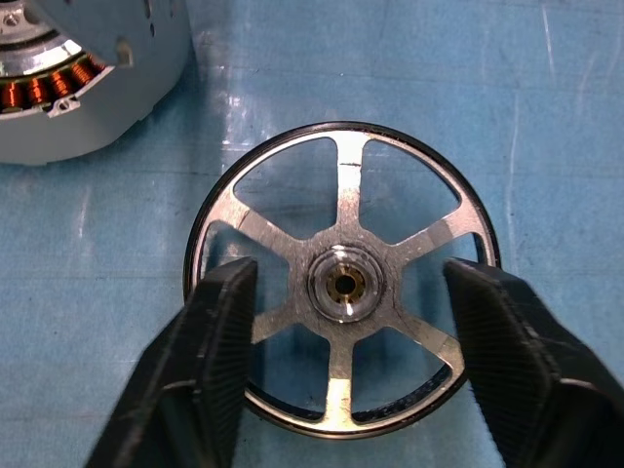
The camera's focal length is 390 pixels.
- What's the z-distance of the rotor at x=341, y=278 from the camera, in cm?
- Around 9.9 centimetres.
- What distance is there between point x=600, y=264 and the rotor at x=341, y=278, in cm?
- approx 11.0 centimetres
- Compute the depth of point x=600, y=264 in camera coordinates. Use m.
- The depth is 0.143 metres.
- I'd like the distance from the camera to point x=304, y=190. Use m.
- About 0.131 metres from the camera.
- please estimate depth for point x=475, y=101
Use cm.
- 15.2 centimetres or so.
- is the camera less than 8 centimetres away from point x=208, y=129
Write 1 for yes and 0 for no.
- 0
